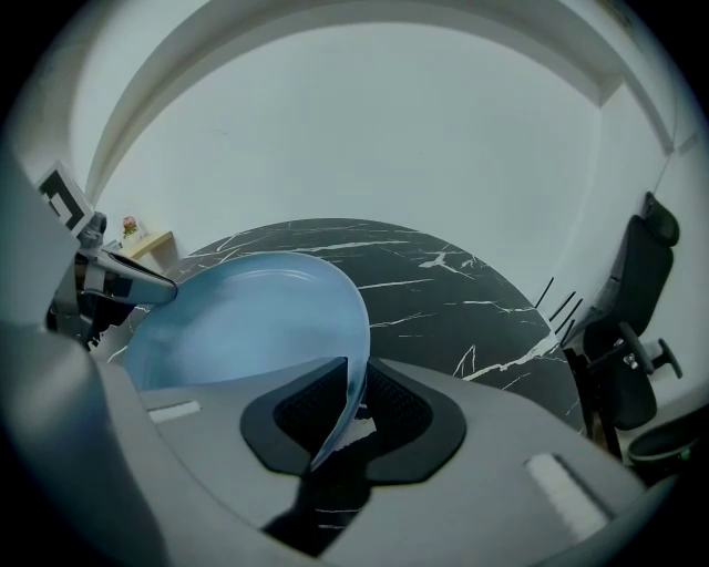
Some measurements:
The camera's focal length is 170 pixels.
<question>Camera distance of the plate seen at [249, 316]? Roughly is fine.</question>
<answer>about 16 centimeters</answer>
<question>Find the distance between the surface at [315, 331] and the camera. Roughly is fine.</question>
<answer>about 13 centimeters</answer>
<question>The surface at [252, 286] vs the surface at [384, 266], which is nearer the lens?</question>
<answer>the surface at [252, 286]</answer>
